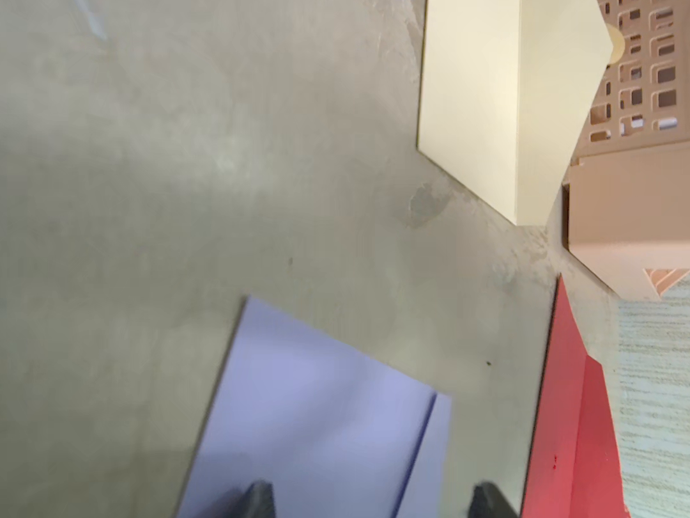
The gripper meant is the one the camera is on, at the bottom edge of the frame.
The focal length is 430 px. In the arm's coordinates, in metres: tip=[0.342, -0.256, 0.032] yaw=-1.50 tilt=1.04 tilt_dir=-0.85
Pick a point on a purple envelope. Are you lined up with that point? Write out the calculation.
Purple envelope: at (321, 423)
Spot straight below the gripper: (316, 482)
Gap right in the picture ≈ 0.002 m
Gap up in the picture ≈ 0.013 m
Picture right, in the arm's axes = (cos(yaw), sin(yaw)) = (cos(-1.50), sin(-1.50)) = (0.071, -0.997)
Picture up, in the arm's axes = (-sin(yaw), cos(yaw)) = (0.997, 0.071)
Move = gap right × picture right + gap up × picture up = 0.002 × (0.071, -0.997) + 0.013 × (0.997, 0.071) = (0.013, -0.001) m
New position = tip + move = (0.342, -0.256) + (0.013, -0.001) = (0.355, -0.257) m
Distance to move = √(0.013² + (-0.001)²) = 0.013 m
Lined up (within 0.02 m)? 0.013 < 0.02, so yes
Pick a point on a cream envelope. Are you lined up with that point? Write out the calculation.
Cream envelope: at (517, 34)
Spot straight below the gripper: (316, 482)
Gap right in the picture ≈ 0.144 m
Gap up in the picture ≈ 0.174 m
Picture right, in the arm's axes = (cos(yaw), sin(yaw)) = (cos(-1.50), sin(-1.50)) = (0.071, -0.997)
Picture up, in the arm's axes = (-sin(yaw), cos(yaw)) = (0.997, 0.071)
Move = gap right × picture right + gap up × picture up = 0.144 × (0.071, -0.997) + 0.174 × (0.997, 0.071) = (0.184, -0.131) m
New position = tip + move = (0.342, -0.256) + (0.184, -0.131) = (0.526, -0.387) m
Distance to move = √(0.184² + (-0.131)²) = 0.226 m
Lined up (within 0.02 m)? 0.226 ≥ 0.02, so no
